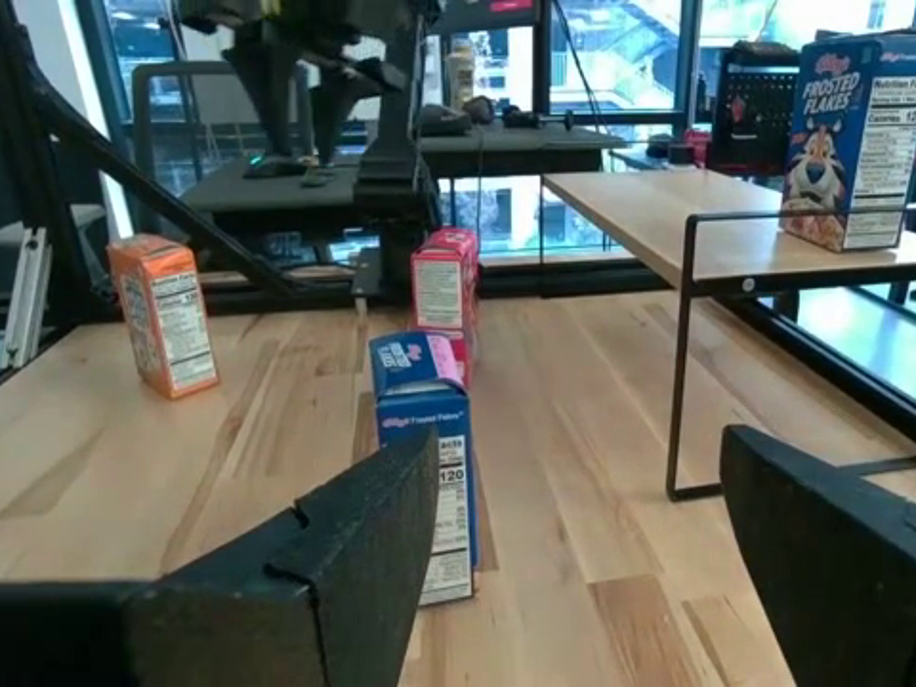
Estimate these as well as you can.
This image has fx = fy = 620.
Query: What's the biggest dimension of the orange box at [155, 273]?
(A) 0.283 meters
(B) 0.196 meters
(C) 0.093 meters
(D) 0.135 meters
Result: (D) 0.135 meters
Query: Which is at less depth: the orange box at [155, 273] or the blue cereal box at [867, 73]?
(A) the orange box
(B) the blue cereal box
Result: (B) the blue cereal box
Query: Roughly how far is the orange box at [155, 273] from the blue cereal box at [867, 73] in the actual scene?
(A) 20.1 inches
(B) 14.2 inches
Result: (A) 20.1 inches
